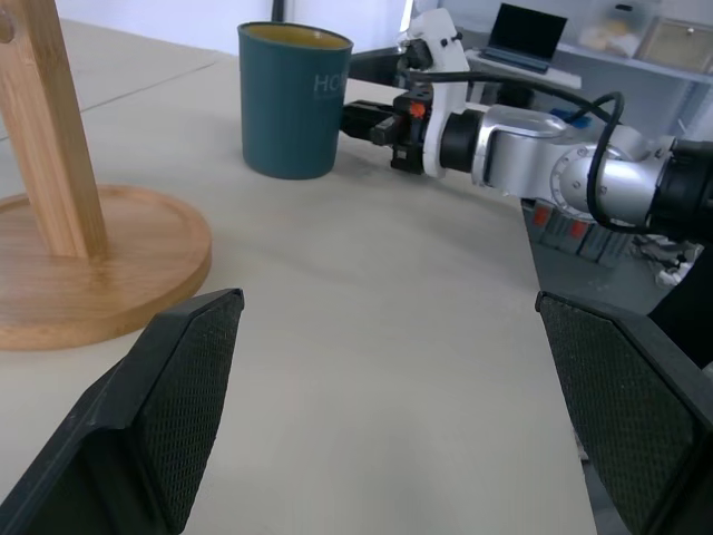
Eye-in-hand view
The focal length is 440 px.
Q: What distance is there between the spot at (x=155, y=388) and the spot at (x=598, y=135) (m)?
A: Approx. 0.330 metres
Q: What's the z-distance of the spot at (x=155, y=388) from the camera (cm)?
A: Approx. 6.2 centimetres
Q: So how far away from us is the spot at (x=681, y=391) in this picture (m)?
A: Approx. 0.060 metres
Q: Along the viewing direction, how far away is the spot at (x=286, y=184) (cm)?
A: Approx. 33.8 centimetres
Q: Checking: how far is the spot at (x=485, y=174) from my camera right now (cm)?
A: Approx. 33.6 centimetres
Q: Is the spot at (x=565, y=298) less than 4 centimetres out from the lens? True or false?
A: False
